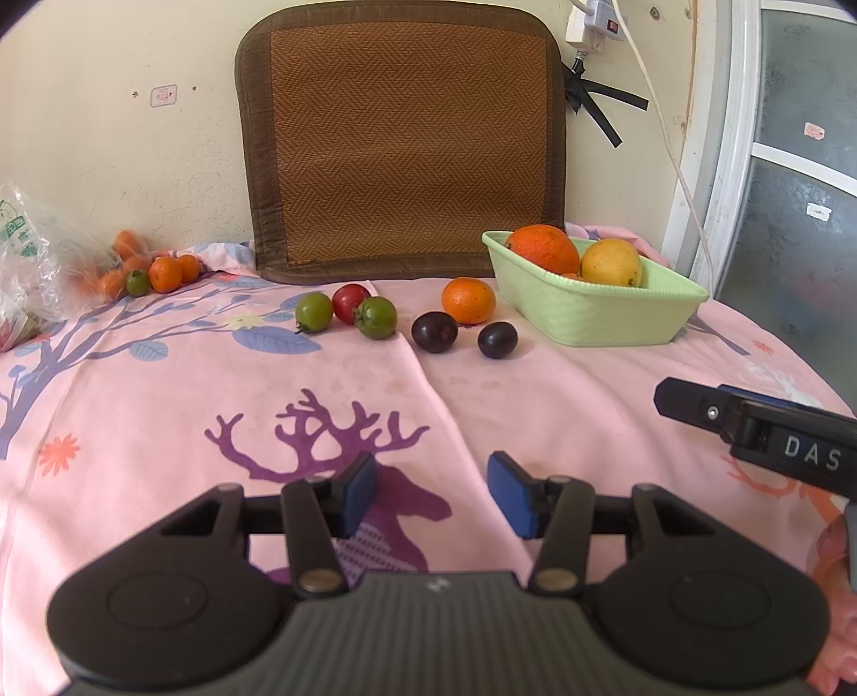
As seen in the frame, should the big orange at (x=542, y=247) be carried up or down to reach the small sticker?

Up

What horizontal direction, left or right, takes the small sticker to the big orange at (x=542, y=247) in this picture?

Right

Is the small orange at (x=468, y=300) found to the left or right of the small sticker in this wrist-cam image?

Right

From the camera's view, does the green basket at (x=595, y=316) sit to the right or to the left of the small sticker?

Right

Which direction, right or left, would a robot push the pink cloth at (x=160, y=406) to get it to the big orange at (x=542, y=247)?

Right

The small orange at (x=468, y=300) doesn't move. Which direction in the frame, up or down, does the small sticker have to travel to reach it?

Down

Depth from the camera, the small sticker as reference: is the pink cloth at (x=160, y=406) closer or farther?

Closer

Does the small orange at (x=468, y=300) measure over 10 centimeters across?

No

